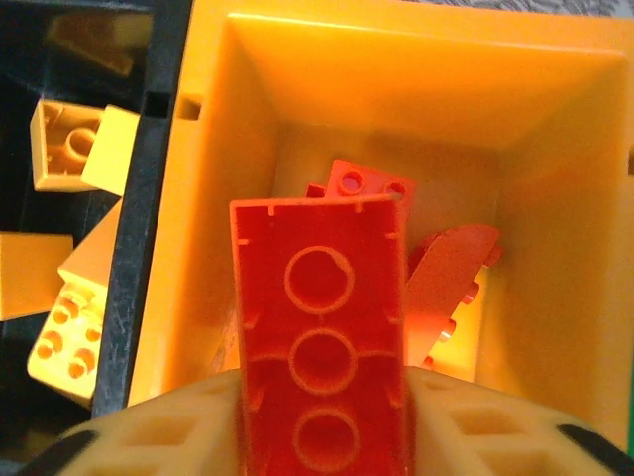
**In this wrist photo, which way must the orange-yellow bin at pixel (193, 199) be shifted sideways to sit at the horizontal centre?**
right

**Moving the orange-yellow bin at pixel (193, 199) horizontally to reach the long orange-red lego at pixel (318, 327): right or left?**
right

**In image coordinates, must the orange-yellow bin at pixel (193, 199) move up or down to reach the long orange-red lego at pixel (318, 327)?**
down

